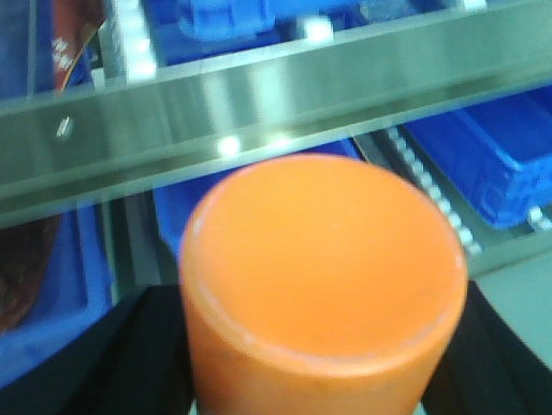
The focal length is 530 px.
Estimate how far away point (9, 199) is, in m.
0.410
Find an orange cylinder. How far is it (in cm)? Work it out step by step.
Pixel: (321, 265)
Edges: (183, 300), (465, 300)
Size in the image = 465 − 183 = 282 px
Actual size ≈ 4.4 cm
Distance from the camera = focal length × actual size / size in the image = 530 × 4.4 / 282 = 8.3 cm
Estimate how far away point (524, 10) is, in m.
0.483
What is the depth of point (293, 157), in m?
0.101
